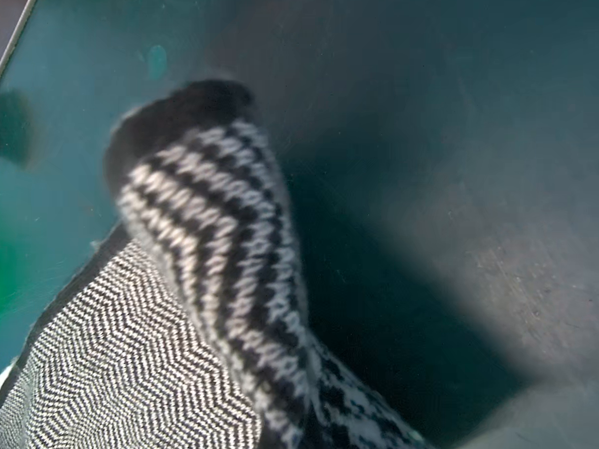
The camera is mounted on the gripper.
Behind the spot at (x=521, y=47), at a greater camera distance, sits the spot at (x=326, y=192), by 0.042 m.
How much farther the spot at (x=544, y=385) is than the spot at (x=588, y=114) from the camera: 0.028 m.
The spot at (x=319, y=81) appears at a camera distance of 0.175 m.
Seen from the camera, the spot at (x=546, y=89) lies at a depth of 0.145 m.
